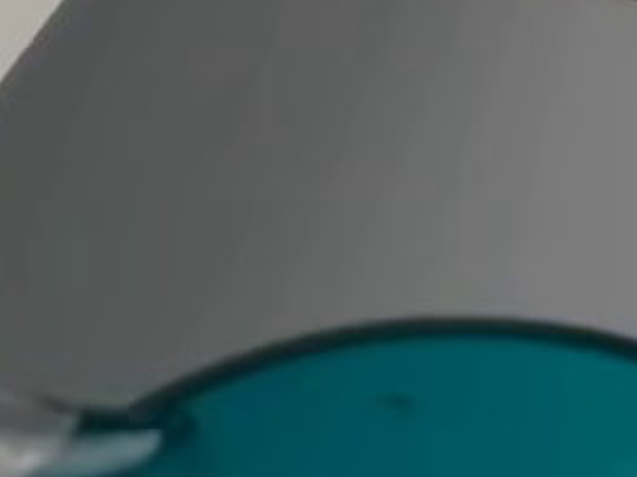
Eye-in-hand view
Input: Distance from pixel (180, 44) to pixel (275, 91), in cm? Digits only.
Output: 3.4
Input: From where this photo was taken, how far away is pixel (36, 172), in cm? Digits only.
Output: 44.0
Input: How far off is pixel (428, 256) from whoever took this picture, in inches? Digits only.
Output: 16.4
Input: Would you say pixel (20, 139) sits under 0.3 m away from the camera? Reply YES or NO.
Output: NO.
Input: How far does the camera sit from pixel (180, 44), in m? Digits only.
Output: 0.454
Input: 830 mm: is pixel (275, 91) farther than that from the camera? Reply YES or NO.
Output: NO.
